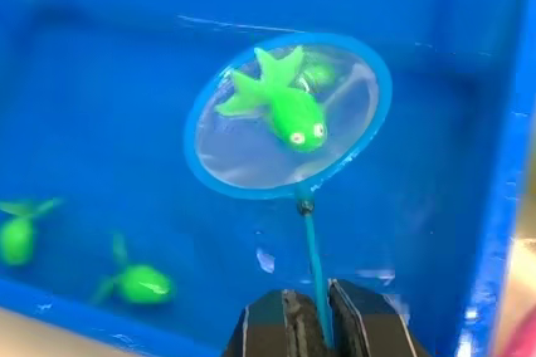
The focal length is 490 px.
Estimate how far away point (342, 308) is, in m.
0.08
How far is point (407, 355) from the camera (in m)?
0.07
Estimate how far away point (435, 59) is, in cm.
22.4
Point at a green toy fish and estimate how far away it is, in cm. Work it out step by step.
Pixel: (295, 116)
Edges: (269, 123), (304, 52)
Apparent size = sqrt((304 - 269)^2 + (123 - 52)^2) = 79 px
Actual size ≈ 2.9 cm
Depth = focal length * actual size / apparent size = 490 * 2.9 / 79 = 18.0 cm
